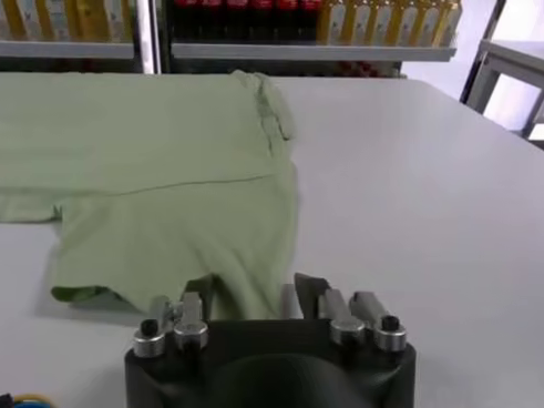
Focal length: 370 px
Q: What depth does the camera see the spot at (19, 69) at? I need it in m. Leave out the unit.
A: 1.124
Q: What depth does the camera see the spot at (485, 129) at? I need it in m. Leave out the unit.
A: 0.496
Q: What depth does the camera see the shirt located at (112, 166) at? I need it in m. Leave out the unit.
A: 0.331
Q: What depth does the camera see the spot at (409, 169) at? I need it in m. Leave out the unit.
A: 0.392
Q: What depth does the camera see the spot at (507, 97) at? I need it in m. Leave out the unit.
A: 2.118
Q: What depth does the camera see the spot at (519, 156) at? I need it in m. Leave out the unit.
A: 0.439
